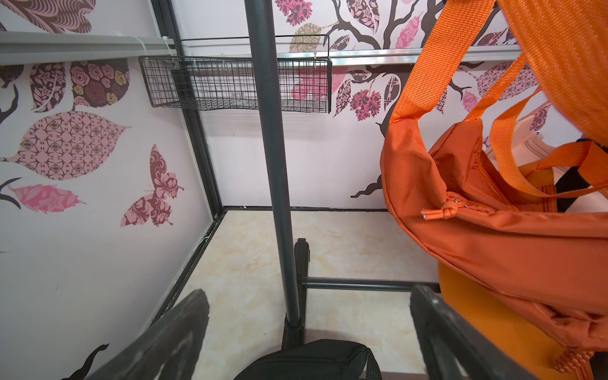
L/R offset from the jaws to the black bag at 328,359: right: 32 millimetres
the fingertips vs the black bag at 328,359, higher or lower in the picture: higher
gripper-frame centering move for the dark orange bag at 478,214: right: 171 millimetres; down: 34 millimetres
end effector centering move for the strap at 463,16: right: 135 millimetres; up: 125 millimetres
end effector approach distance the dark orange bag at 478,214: 112 millimetres
